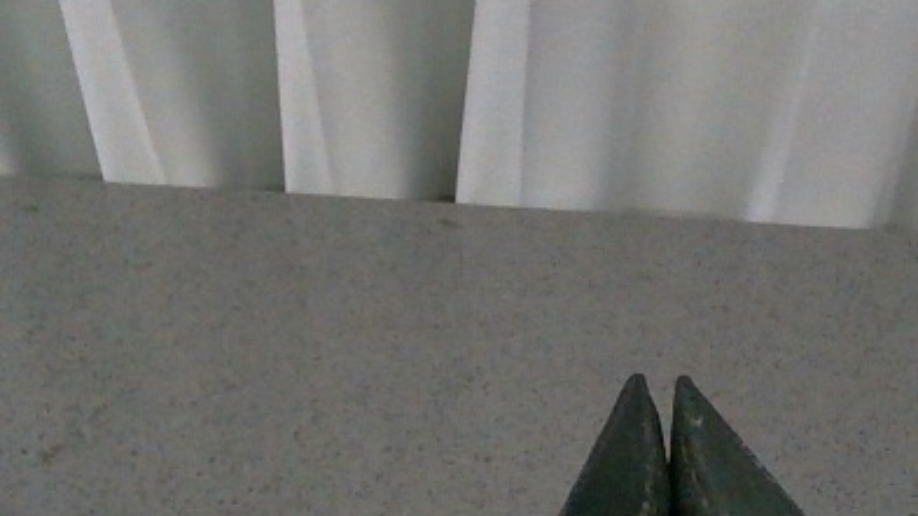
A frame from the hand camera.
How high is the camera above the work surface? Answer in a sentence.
The camera is at 33.1 cm.
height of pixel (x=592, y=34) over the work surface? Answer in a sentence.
Its height is 13.4 cm.
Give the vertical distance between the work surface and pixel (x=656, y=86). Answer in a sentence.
It's 9.3 cm up.
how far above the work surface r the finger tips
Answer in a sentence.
I'd estimate 26.1 cm.
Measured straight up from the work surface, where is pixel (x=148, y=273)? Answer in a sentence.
Its height is 0.0 cm.
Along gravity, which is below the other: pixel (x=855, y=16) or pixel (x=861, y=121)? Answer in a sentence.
Pixel (x=861, y=121) is lower.
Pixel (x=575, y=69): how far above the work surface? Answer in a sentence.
Its height is 11.0 cm.
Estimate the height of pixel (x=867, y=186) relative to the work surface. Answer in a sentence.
Its height is 3.5 cm.
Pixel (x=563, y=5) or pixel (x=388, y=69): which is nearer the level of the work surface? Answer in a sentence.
Pixel (x=388, y=69) is lower.
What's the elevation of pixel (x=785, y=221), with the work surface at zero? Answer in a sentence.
Its height is 0.0 cm.
